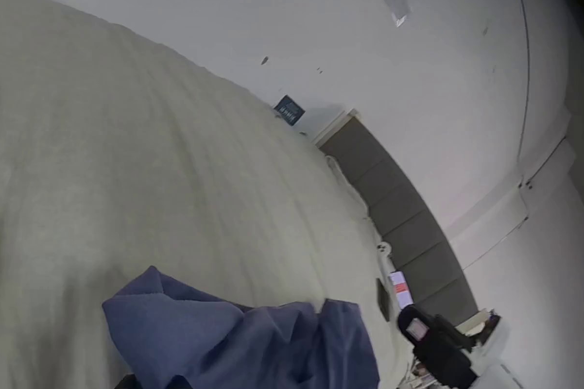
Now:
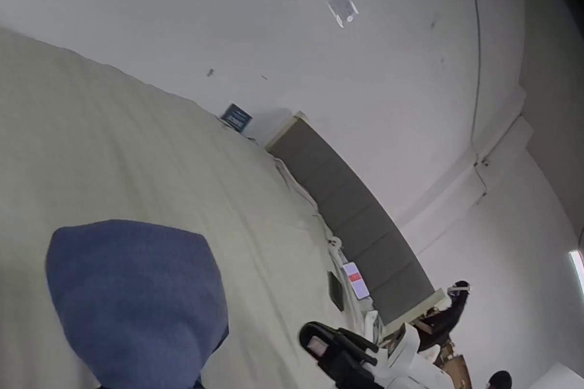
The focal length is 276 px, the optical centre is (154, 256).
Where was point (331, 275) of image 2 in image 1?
[378, 282]
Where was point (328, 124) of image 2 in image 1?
[381, 127]
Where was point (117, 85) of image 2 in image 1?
[170, 60]
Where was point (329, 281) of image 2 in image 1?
[377, 289]
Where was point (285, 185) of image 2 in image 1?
[337, 184]
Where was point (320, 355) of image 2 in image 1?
moved
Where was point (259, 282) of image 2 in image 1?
[314, 276]
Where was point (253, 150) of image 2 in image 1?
[305, 145]
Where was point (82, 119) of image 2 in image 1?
[133, 81]
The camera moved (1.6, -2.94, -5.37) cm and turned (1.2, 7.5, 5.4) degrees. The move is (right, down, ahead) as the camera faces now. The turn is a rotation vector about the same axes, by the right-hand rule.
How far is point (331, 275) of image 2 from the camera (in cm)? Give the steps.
Same point in image 1: (378, 282)
Lens distortion: too large to triangulate
Depth ≈ 82.9 cm
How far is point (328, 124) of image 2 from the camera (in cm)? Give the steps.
Same point in image 1: (381, 127)
Lens distortion: too large to triangulate
Depth ≈ 148.3 cm
